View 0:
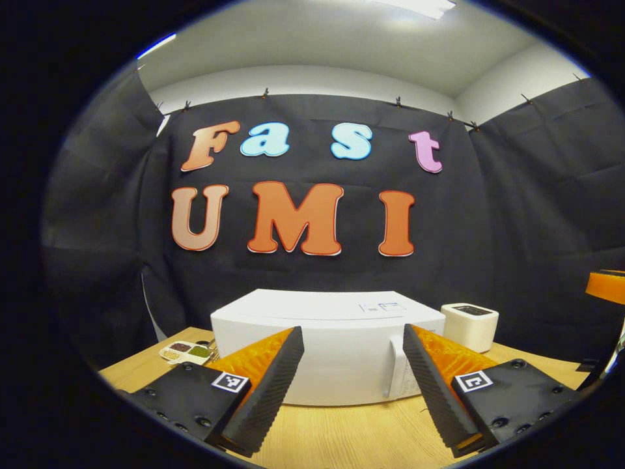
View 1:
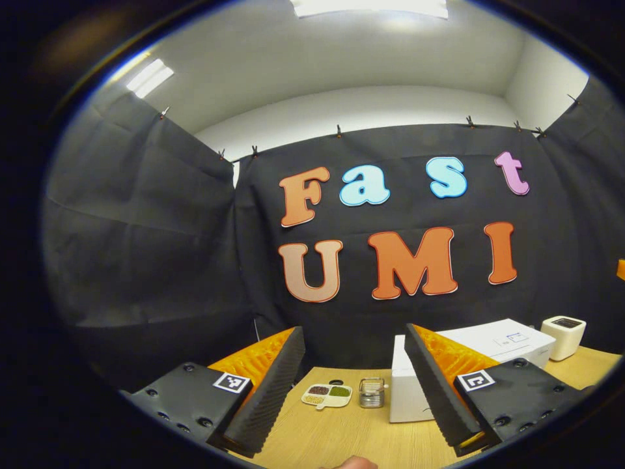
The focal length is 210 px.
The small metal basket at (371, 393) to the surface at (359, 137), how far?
They're about 132.0 cm apart.

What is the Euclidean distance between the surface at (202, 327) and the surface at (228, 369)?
I'd say 81.8 cm.

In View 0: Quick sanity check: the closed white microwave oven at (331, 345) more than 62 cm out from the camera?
no

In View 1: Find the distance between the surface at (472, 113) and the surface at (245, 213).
Just about 203.6 cm.

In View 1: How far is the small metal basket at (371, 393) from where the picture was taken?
The small metal basket at (371, 393) sits about 44.5 cm away.

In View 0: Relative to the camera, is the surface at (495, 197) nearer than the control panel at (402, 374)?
no

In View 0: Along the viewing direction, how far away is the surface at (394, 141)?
Roughly 84.0 cm from the viewpoint.

